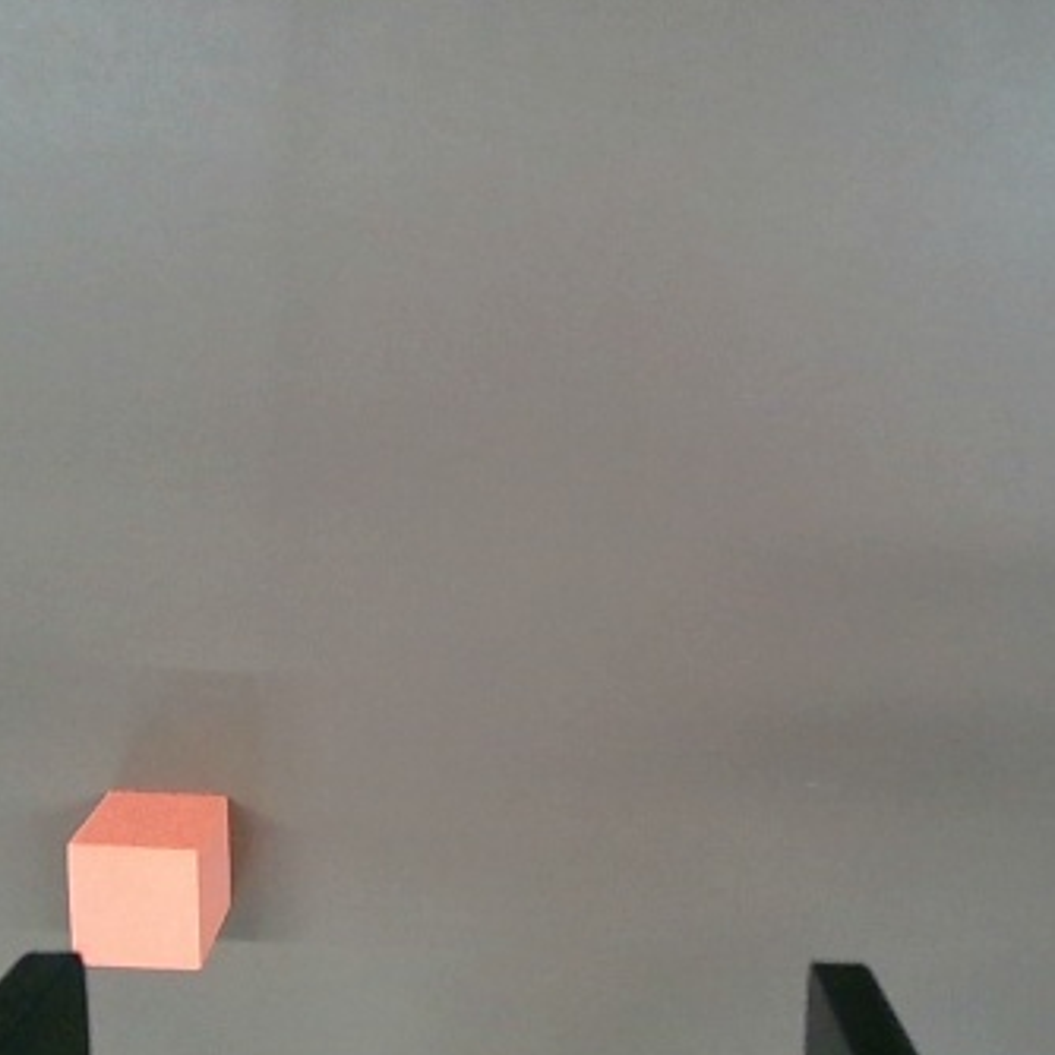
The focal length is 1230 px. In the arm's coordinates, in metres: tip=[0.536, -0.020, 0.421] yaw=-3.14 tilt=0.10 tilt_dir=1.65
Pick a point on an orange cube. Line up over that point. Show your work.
Orange cube: pixel (146, 857)
Where the gripper would land: (498, 470)
Gap right in the picture ~ -0.165 m
Gap up in the picture ~ -0.171 m
Picture right, in the arm's axes = (cos(yaw), sin(yaw)) = (cos(-3.14), sin(-3.14)) = (-1.000, -0.002)
Picture up, in the arm's axes = (-sin(yaw), cos(yaw)) = (0.002, -1.000)
Move = gap right * picture right + gap up * picture up = -0.165 * (-1.000, -0.002) + (-0.171) * (0.002, -1.000) = (0.165, 0.171) m
New position = tip + move = (0.536, -0.020) + (0.165, 0.171) = (0.701, 0.151) m
Distance to move = sqrt(0.165**2 + 0.171**2) = 0.238 m
Lined up to begin with (within 0.02 m)? 0.238 >= 0.02, so no
